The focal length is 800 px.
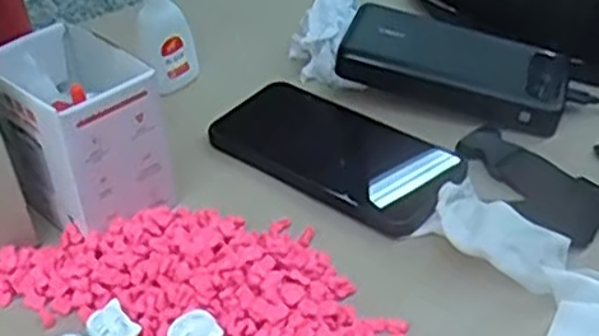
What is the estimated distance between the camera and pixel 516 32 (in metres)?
0.642

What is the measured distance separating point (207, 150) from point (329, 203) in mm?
99

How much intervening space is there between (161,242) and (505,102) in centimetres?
24.6

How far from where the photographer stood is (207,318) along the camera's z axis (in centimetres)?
39.9

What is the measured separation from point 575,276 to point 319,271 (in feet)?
0.442

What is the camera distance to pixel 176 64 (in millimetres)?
586

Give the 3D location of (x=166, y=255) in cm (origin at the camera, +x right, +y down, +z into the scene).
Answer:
(-7.2, 4.7, 43.0)

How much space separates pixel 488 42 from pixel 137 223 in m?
0.284

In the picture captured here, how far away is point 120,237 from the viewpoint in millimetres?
450

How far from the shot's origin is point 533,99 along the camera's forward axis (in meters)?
0.527

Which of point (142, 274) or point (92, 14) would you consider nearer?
point (142, 274)

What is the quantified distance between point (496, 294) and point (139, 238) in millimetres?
198

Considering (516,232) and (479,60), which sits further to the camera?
(479,60)

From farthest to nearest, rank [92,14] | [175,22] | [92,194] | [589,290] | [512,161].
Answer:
[92,14]
[175,22]
[512,161]
[92,194]
[589,290]

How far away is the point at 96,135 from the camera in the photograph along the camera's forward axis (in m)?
0.428

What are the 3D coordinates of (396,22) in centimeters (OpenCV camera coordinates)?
(7.1, -10.6, 57.9)

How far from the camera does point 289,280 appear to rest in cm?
42.5

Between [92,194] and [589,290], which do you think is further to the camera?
[92,194]

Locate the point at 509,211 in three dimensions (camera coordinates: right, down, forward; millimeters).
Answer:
(117, 25, 445)

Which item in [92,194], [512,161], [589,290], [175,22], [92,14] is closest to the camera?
[589,290]

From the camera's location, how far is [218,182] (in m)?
0.522

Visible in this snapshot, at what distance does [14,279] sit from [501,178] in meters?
0.297

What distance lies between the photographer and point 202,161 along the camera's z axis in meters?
0.535
